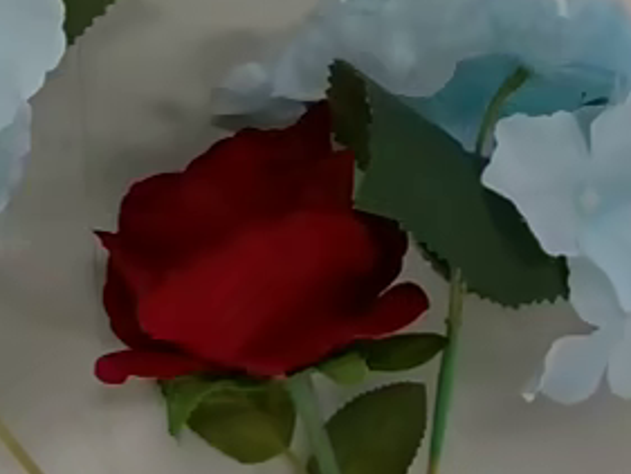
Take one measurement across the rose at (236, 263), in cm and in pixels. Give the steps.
Real span: about 5.9 cm
Endpoints: (199, 158), (276, 376)
Span in the image = sqrt((276 - 199)^2 + (376 - 158)^2) = 231 px
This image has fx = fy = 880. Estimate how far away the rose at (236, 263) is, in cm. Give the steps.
Distance = focal length * real span / span in the image = 880 * 5.9 / 231 = 22.5 cm
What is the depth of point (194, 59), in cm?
28.1
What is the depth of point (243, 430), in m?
0.277
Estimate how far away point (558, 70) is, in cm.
24.6
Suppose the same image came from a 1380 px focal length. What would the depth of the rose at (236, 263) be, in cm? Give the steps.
Distance = focal length * real span / span in the image = 1380 * 5.9 / 231 = 35.2 cm
